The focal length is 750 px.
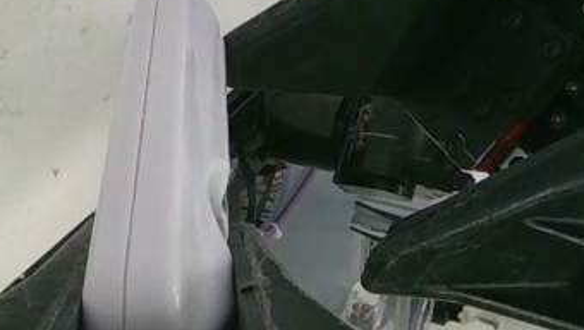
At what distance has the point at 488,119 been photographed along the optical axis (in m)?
0.230

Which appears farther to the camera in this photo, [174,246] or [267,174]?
[267,174]

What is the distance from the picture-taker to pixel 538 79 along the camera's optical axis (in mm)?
220

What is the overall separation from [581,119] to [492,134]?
25 mm

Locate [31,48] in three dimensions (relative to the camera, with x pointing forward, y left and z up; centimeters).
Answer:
(31.5, 11.5, 5.1)

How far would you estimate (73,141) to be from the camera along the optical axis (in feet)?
1.174

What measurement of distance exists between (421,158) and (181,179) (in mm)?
397

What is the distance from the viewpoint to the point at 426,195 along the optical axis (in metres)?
0.520

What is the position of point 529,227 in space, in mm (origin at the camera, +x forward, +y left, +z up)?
(170, -51, -14)

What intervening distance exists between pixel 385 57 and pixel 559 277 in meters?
0.081

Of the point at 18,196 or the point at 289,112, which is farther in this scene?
the point at 289,112

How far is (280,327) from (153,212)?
29mm

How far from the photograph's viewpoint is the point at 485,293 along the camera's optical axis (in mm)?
178

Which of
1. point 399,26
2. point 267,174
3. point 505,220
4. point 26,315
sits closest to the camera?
point 26,315

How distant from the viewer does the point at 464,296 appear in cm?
17.4

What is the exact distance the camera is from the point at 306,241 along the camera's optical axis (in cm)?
76.0

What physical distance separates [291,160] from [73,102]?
0.240m

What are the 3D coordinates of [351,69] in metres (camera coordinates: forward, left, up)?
(0.226, -0.017, 0.029)

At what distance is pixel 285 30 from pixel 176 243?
10.8cm

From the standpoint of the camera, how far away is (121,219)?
0.355ft

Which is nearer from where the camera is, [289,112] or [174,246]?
[174,246]

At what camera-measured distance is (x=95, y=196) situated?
1.265 feet

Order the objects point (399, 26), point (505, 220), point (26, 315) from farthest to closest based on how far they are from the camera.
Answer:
point (399, 26), point (505, 220), point (26, 315)
